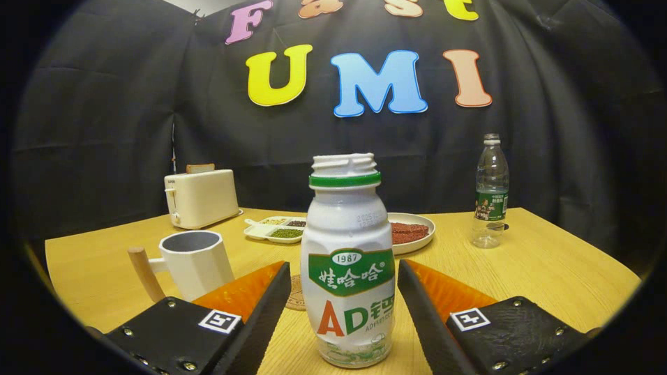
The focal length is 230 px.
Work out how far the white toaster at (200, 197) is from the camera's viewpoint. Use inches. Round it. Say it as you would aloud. Twenty-one inches
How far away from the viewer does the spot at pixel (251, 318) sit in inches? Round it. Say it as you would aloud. Three inches
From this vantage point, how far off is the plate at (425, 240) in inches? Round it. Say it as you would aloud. Fourteen inches
